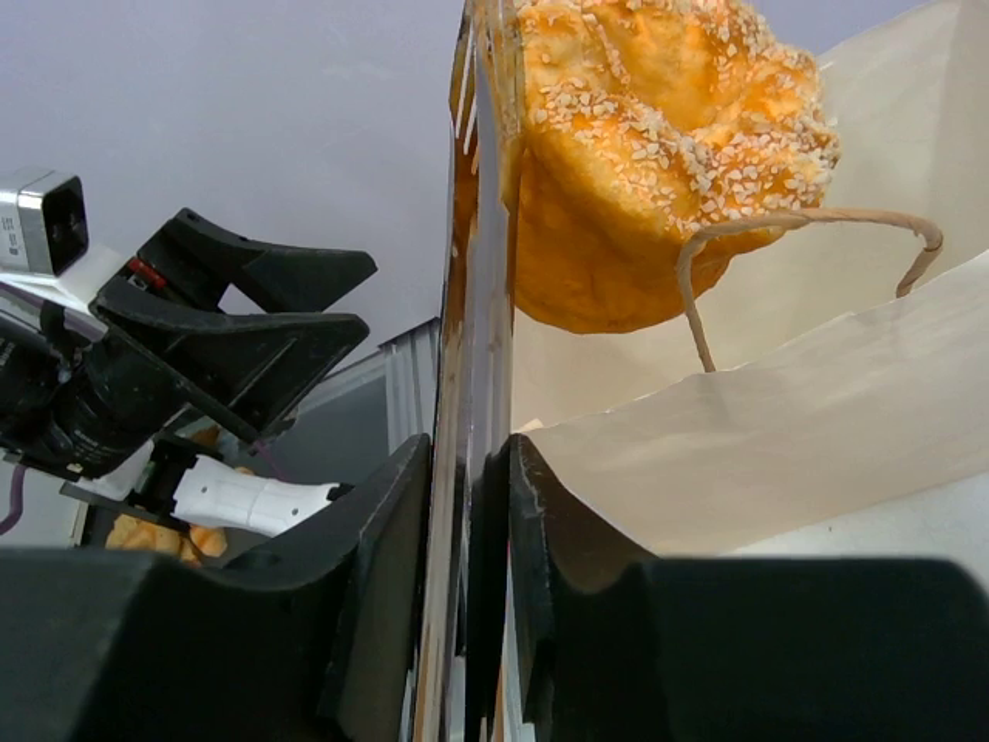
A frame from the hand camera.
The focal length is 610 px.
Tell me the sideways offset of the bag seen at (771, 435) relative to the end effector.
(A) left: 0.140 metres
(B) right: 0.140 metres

(B) right: 0.140 metres

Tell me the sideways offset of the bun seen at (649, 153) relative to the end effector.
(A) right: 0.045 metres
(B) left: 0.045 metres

(A) right: 0.045 metres

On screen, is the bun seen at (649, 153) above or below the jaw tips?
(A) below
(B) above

(B) above

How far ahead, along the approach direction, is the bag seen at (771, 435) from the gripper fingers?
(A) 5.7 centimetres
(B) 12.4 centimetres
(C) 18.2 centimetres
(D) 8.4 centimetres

(D) 8.4 centimetres

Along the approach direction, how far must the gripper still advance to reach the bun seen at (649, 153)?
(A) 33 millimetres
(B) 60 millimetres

(B) 60 millimetres

